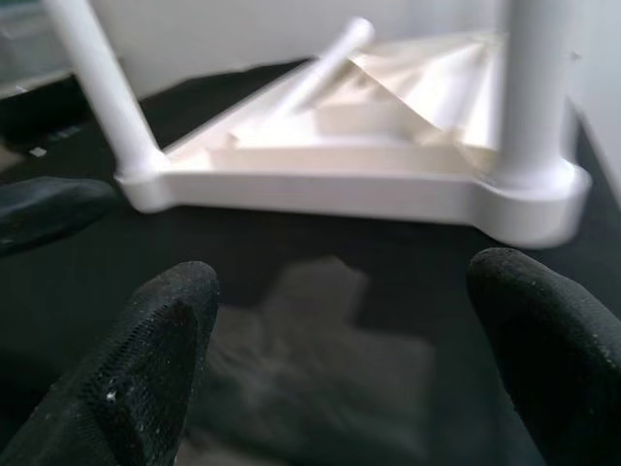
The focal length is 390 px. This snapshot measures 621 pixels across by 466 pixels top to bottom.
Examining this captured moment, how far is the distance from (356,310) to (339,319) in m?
0.013

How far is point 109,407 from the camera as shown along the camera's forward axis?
58 millimetres

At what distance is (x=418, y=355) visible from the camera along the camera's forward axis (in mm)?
210

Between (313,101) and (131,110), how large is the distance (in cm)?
24.1

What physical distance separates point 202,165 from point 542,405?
386mm

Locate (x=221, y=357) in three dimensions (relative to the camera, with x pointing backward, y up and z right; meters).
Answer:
(-0.233, -0.077, -0.053)

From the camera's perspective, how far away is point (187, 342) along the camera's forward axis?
3.09 inches

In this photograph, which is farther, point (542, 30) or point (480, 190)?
point (480, 190)

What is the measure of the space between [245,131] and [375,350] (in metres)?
0.311

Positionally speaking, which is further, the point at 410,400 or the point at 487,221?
the point at 487,221

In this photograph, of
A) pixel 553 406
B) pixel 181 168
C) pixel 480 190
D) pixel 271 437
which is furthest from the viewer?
pixel 181 168

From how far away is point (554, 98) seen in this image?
217 mm

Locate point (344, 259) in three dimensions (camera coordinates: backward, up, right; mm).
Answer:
(-291, -23, 25)

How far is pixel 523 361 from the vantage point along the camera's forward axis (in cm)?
7.8

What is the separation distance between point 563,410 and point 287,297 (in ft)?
0.688

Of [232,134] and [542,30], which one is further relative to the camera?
[232,134]

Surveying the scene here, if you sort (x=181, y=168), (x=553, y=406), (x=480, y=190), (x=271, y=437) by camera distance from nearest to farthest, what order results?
(x=553, y=406), (x=271, y=437), (x=480, y=190), (x=181, y=168)

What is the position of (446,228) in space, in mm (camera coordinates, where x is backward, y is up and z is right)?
(-298, 0, 103)

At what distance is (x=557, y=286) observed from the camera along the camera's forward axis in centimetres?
7.3

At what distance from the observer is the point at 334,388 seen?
201 millimetres

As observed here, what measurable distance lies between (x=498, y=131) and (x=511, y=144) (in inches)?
0.43

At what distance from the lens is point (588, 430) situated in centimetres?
6.1

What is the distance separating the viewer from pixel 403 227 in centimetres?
31.0
